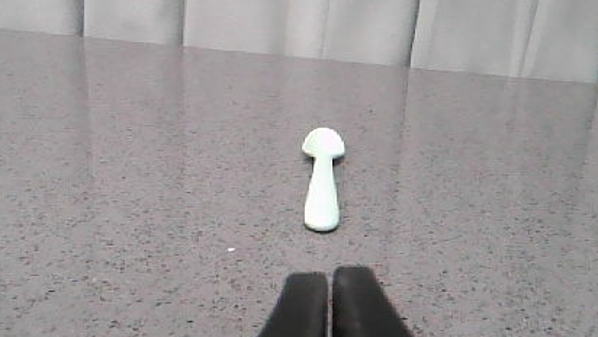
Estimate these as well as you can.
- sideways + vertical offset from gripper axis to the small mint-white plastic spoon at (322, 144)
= right 6mm and down 135mm
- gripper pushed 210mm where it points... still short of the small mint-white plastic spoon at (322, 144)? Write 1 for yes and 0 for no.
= 1
